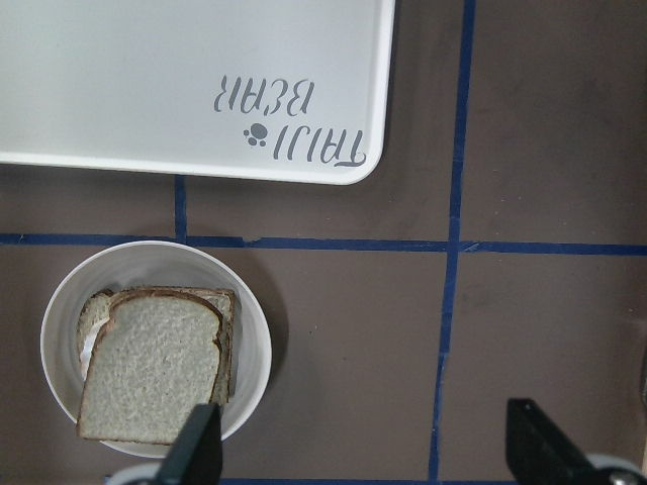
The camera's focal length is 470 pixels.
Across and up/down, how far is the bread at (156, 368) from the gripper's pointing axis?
It's 15.7 centimeters left and 7.5 centimeters down in the gripper's frame.
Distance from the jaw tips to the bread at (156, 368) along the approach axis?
The bread at (156, 368): 23.2 centimeters.
